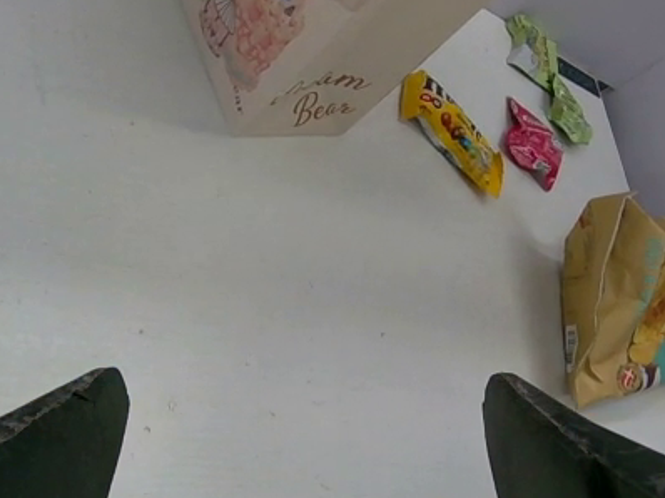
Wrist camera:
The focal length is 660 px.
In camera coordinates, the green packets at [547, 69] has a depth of 82.6 cm.
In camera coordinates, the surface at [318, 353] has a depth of 43.8 cm.
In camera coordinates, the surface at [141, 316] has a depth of 37.0 cm.
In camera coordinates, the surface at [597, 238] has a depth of 59.4 cm.
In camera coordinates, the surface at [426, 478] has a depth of 45.2 cm.
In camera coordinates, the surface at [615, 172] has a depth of 86.0 cm.
